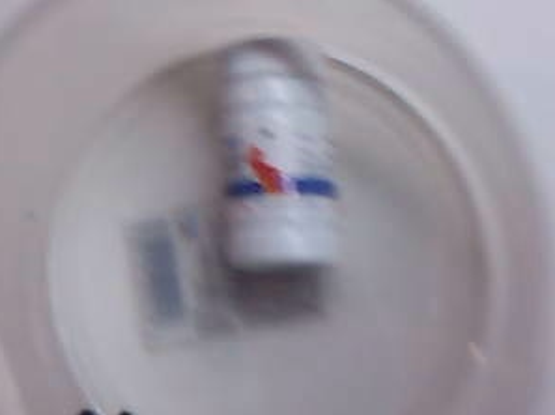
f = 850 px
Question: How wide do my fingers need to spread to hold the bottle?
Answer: 3.0 cm

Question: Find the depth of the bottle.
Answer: 23.3 cm

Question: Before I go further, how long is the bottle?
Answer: 6.4 cm

